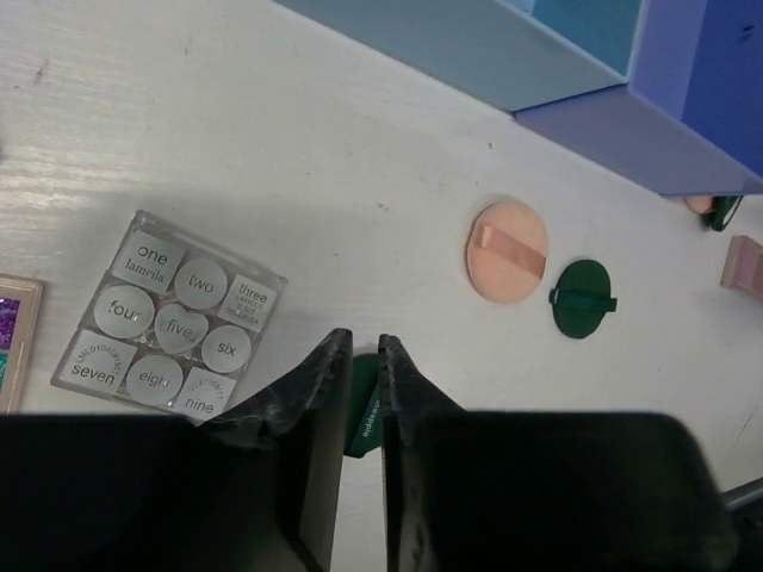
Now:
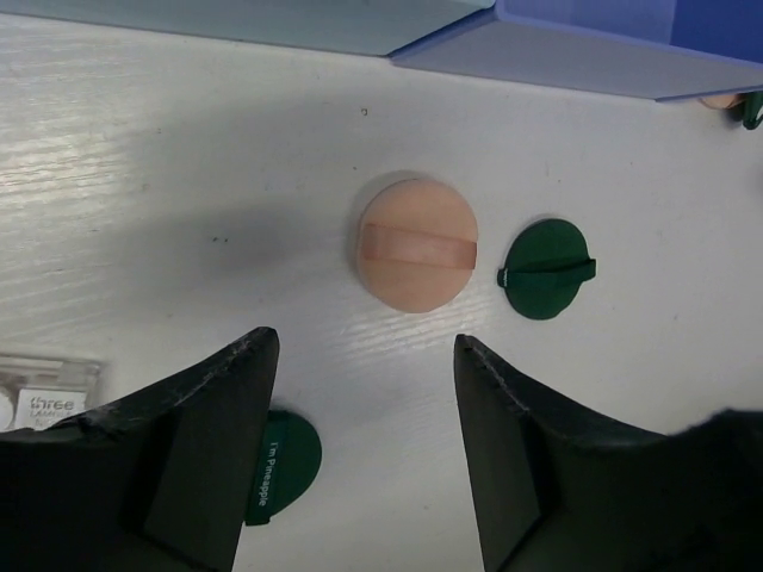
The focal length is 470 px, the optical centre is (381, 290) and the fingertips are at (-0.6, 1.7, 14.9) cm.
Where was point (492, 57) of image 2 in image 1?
[588, 128]
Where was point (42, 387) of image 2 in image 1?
[250, 277]
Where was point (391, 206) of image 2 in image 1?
[498, 215]
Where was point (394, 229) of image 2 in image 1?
[497, 231]
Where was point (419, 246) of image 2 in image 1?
[511, 248]
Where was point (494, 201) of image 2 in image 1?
[556, 235]
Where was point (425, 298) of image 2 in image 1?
[505, 292]
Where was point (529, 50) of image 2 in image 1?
[619, 126]
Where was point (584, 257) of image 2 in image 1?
[608, 295]
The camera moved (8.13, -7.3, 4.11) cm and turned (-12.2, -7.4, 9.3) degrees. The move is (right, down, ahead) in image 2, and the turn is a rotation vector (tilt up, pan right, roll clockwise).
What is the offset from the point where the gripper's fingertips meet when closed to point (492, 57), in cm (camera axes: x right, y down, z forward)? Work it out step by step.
In image 1: (588, 128)
Lens distortion: small
With the camera's turn undone = (588, 128) rotated by (12.2, 7.4, -9.3) degrees = (651, -57)
Parallax in x = 651 - 492 = 159 px
Pixels from centre = 651 - 381 = 270 px
Depth = (focal length · move right - pixels from centre · move ahead) / parallax = (470 · 8.13 - 270 · 4.11) / 159 = (3821.1 - 1109.7) / 159 = 2711.4 / 159 = 17.1 cm
Right of the camera = (x - centre x) · depth / focal length = (492 - 381) · 17.1 / 470 = 4.0 cm
Down from the camera = (y - centre y) · depth / focal length = (57 - 290) · 17.1 / 470 = -8.5 cm
Offset = (right, down, depth) - fingertips = (4.0, -8.5, 17.1) - (-0.6, 1.7, 14.9) = (4.6, -10.2, 2.2) cm
Would closing now pinch that exact spot? no
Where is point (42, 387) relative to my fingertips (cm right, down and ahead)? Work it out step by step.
In image 1: (250, 277)
Lens distortion: small
With the camera's turn undone = (250, 277) rotated by (12.2, 7.4, -9.3) degrees = (303, 194)
Parallax in x = 303 - 42 = 261 px
Pixels from centre = 303 - 381 = -78 px
Depth = (focal length · move right - pixels from centre · move ahead) / parallax = (470 · 8.13 - (-78) · 4.11) / 261 = (3821.1 - (-320.58)) / 261 = 4141.68 / 261 = 15.9 cm
Right of the camera ≈ -11.6 cm
Down from the camera ≈ 3.4 cm
Offset = (right, down, depth) - fingertips = (-11.6, 3.4, 15.9) - (-0.6, 1.7, 14.9) = (-11.0, 1.7, 1.0) cm
Would closing now pinch that exact spot? no
